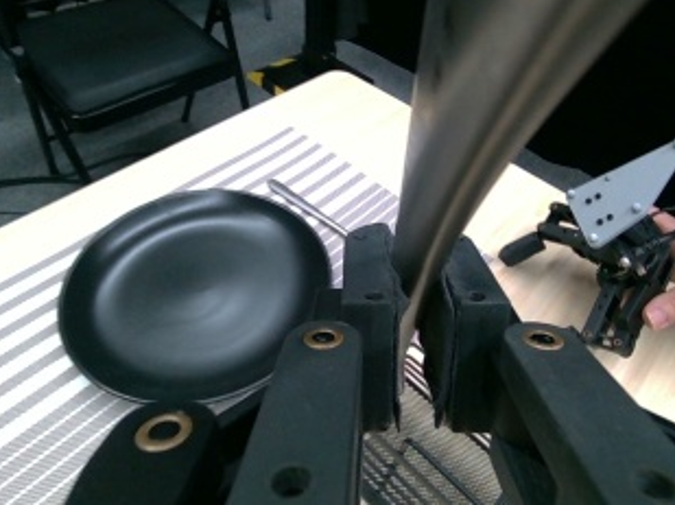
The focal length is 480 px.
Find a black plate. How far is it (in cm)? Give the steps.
Location: (193, 283)
Edges: (123, 395), (250, 195)
Size in pixels = sqrt((250 - 123)^2 + (395 - 195)^2) = 237 px
Real size ≈ 20.0 cm
Depth = focal length * real size / size in pixels = 480 * 20.0 / 237 = 40.5 cm
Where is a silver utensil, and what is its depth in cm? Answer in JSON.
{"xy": [276, 184], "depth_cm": 49.2}
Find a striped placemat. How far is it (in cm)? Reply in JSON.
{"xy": [9, 420], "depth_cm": 32.3}
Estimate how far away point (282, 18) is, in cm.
201.8
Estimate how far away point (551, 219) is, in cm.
42.9
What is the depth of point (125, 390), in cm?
32.0
